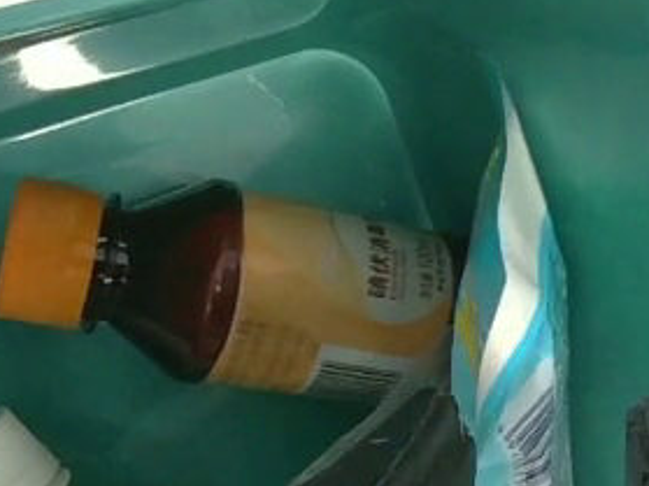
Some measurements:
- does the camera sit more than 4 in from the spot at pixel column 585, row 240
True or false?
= True
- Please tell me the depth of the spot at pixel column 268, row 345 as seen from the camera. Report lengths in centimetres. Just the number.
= 21.7
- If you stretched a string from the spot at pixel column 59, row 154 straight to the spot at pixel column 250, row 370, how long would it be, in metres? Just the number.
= 0.068
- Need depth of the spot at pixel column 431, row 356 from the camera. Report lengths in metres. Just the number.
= 0.224
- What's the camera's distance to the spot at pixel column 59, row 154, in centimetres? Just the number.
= 24.8
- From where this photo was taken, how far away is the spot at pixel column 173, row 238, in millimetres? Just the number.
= 218
